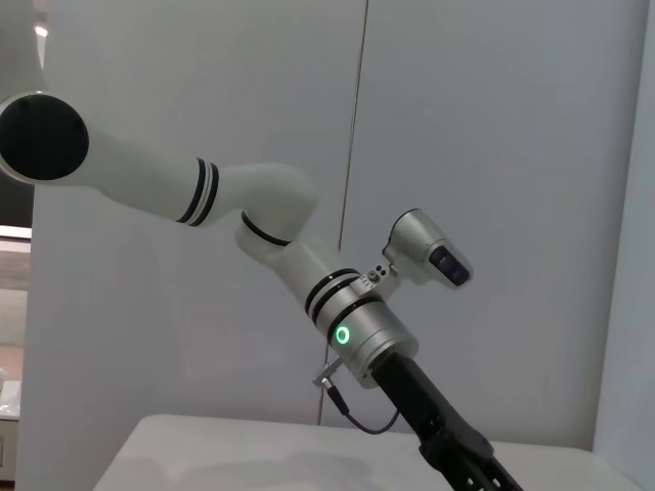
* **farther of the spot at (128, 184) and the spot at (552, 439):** the spot at (552, 439)
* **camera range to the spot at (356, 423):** 80.6 cm
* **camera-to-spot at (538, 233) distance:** 81.9 cm
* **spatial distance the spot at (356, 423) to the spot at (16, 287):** 385.4 cm
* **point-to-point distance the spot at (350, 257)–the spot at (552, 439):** 37.0 cm
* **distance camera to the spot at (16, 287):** 404.9 cm
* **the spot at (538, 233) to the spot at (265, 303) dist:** 36.9 cm
